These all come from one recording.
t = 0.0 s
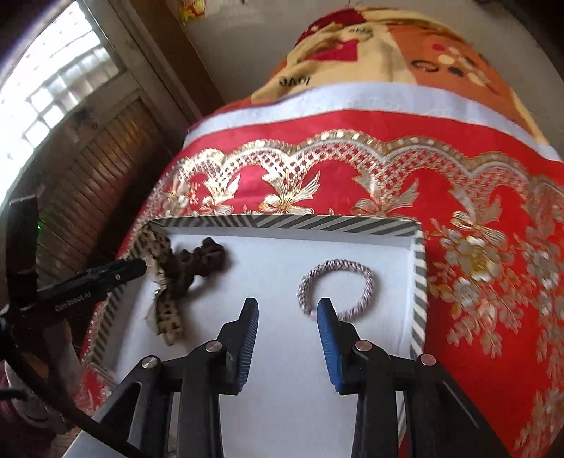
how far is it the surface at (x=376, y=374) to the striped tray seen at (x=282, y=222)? 15.4 centimeters
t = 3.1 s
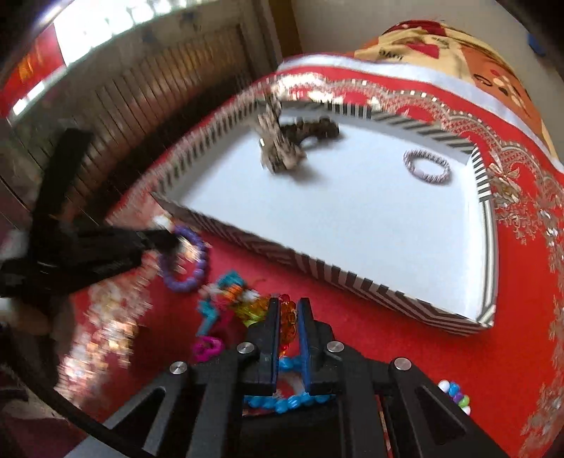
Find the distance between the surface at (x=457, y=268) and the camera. 14.1 centimeters
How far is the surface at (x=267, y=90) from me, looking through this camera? 35.9 centimeters
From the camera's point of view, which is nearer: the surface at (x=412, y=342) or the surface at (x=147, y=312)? the surface at (x=412, y=342)
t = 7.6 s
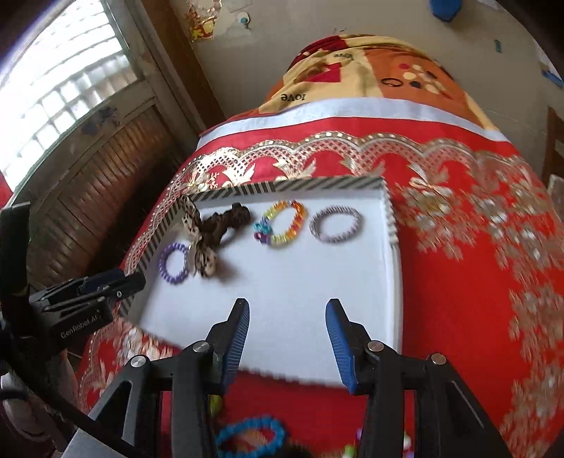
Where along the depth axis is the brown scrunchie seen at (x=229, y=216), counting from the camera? 28.9 centimeters
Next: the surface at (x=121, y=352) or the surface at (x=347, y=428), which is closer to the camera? the surface at (x=347, y=428)
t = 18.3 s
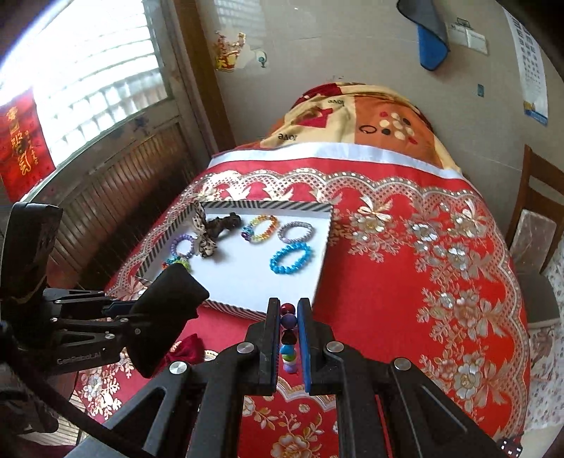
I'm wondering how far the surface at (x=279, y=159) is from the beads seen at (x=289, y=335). 49.4 centimeters
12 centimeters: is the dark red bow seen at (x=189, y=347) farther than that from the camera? yes
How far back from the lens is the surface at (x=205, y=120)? 73.1 centimeters
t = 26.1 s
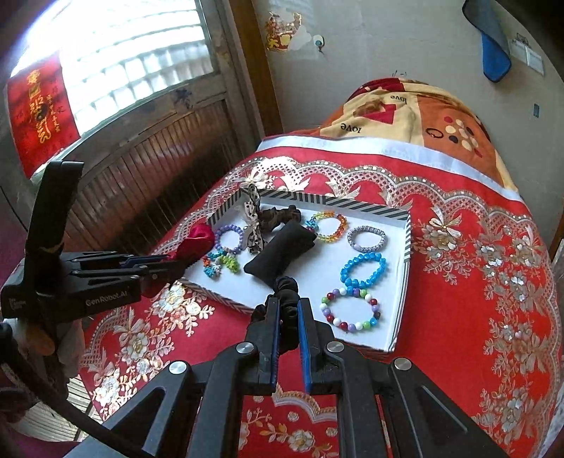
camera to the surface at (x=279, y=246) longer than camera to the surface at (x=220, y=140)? no
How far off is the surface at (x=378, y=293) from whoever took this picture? 26.3 centimeters
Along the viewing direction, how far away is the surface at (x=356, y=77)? 53.4 centimeters
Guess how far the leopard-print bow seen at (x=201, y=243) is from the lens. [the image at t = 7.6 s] 26.8 centimeters
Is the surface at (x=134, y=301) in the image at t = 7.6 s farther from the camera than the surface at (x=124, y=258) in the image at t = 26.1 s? yes
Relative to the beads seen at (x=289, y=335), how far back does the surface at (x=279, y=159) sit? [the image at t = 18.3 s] 40.7 centimeters
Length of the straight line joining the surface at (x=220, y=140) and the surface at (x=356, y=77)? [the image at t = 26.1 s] 51.9 centimeters
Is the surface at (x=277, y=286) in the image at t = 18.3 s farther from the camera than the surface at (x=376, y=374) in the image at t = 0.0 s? yes
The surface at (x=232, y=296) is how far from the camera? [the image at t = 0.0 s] 20.1 centimeters
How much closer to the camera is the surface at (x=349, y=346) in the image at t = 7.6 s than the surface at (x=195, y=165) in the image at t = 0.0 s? 25.2 centimeters
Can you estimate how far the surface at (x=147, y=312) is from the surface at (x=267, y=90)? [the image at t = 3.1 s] 44.2 centimeters
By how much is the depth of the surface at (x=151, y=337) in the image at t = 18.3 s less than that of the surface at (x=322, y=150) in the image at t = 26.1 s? 32.0 centimeters
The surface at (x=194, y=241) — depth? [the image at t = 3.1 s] 20.0 centimeters
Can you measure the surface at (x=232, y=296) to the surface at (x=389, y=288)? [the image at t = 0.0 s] 14.1 centimeters
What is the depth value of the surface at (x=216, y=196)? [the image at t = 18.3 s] 53.7 centimeters
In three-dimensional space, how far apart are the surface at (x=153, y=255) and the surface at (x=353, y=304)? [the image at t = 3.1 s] 20.4 centimeters
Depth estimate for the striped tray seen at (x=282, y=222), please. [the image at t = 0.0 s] 19.5 centimeters
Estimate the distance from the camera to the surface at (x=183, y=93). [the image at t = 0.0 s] 47.7 centimeters
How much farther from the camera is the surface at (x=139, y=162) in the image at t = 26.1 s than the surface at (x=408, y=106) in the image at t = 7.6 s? 15.8 centimeters
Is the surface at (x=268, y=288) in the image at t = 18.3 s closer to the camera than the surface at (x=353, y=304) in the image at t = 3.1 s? no
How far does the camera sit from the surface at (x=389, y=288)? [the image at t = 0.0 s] 15.7 centimeters
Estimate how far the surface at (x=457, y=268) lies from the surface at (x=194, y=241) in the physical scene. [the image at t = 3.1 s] 24.3 centimeters
